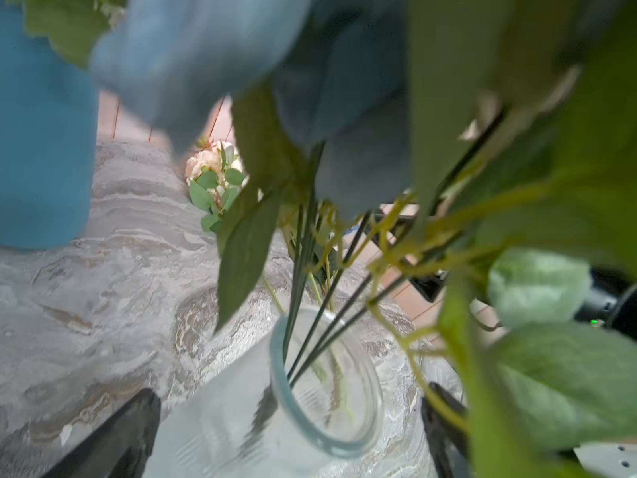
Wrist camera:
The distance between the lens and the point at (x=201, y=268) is 36.7 centimetres.
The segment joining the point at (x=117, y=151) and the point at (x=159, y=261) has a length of 21.7 centimetres.
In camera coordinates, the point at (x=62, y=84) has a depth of 18.2 centimetres.
